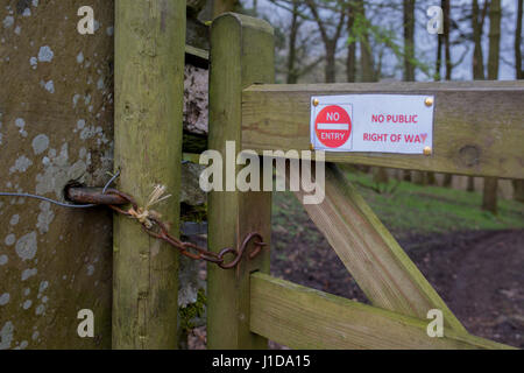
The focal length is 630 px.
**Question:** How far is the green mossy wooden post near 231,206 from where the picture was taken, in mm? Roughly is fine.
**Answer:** 838

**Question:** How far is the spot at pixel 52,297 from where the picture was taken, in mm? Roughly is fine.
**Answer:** 789

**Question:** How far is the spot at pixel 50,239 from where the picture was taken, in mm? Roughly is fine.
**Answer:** 777

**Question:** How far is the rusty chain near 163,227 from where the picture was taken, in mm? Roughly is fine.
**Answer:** 775

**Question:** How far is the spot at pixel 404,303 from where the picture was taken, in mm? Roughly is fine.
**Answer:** 737

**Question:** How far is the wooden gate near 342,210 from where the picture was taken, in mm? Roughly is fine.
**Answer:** 769

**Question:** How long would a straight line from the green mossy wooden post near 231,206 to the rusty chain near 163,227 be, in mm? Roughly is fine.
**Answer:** 105

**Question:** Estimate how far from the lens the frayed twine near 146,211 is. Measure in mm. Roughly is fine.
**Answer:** 778

